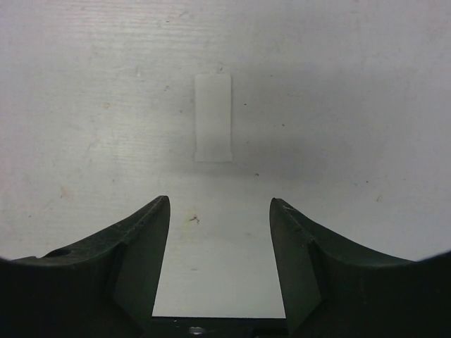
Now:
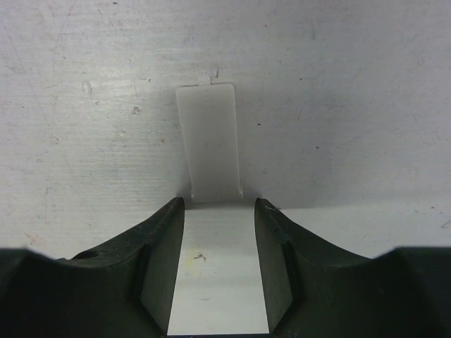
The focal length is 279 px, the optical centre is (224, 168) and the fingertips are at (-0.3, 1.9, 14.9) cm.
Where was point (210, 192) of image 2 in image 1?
[209, 155]
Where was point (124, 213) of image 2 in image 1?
[143, 169]
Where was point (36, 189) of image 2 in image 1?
[82, 145]
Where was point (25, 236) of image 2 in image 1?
[59, 188]
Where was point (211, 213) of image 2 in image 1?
[207, 173]
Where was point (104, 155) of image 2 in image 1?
[139, 120]
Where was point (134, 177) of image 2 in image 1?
[156, 138]
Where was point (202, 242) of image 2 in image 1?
[198, 204]
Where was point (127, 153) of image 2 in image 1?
[155, 119]
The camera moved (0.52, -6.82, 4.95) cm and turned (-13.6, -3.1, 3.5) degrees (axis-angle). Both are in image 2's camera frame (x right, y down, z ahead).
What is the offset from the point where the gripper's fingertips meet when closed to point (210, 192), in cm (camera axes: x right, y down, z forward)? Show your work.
Same point in image 1: (209, 155)
Lens distortion: small
Corrected for the turn = (209, 155) rotated by (13.6, 3.1, -3.5) degrees = (221, 87)
Shift in y = 87 - 192 = -105 px
Pixels from centre = 87 - 168 = -81 px
Depth = (focal length · move down - pixels from centre · move ahead) / shift = (279 · (-6.82) - (-81) · 4.95) / (-105) = (-1902.78 - (-400.95)) / (-105) = -1501.83 / (-105) = 14.3 cm
Right of the camera = (x - centre x) · depth / focal length = (210 - 224) · 14.3 / 279 = -0.7 cm
Down from the camera = (y - centre y) · depth / focal length = (192 - 168) · 14.3 / 279 = 1.2 cm
Offset = (right, down, depth) - fingertips = (-0.7, 1.2, 14.3) - (-0.3, 1.9, 14.9) = (-0.4, -0.7, -0.6) cm
Would closing now pinch that exact spot? yes
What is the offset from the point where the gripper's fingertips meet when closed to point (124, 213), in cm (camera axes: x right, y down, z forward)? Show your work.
Same point in image 1: (143, 169)
Lens distortion: small
Corrected for the turn = (143, 169) rotated by (13.6, 3.1, -3.5) degrees = (156, 107)
Shift in y = 107 - 213 = -106 px
Pixels from centre = 107 - 168 = -61 px
Depth = (focal length · move down - pixels from centre · move ahead) / shift = (279 · (-6.82) - (-61) · 4.95) / (-106) = (-1902.78 - (-301.95)) / (-106) = -1600.83 / (-106) = 15.1 cm
Right of the camera = (x - centre x) · depth / focal length = (124 - 224) · 15.1 / 279 = -5.4 cm
Down from the camera = (y - centre y) · depth / focal length = (213 - 168) · 15.1 / 279 = 2.4 cm
Offset = (right, down, depth) - fingertips = (-5.4, 2.4, 15.1) - (-0.3, 1.9, 14.9) = (-5.1, 0.5, 0.2) cm
Would closing now pinch that exact spot? no
